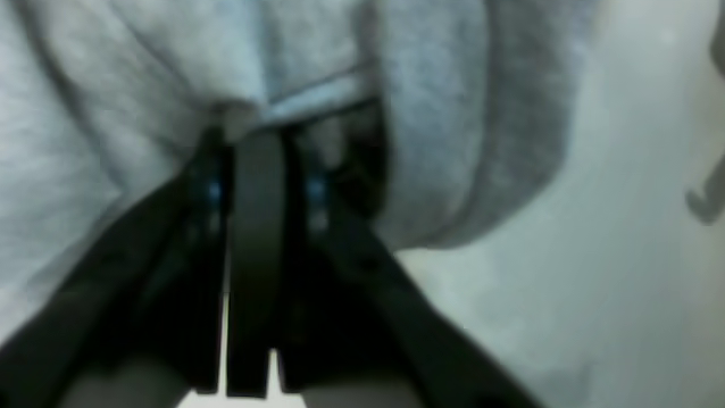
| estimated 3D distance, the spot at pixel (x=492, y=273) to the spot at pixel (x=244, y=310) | 15.2 cm |
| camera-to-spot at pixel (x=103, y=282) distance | 7.7 cm |
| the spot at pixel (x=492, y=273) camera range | 23.3 cm |
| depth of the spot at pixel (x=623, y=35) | 25.3 cm |
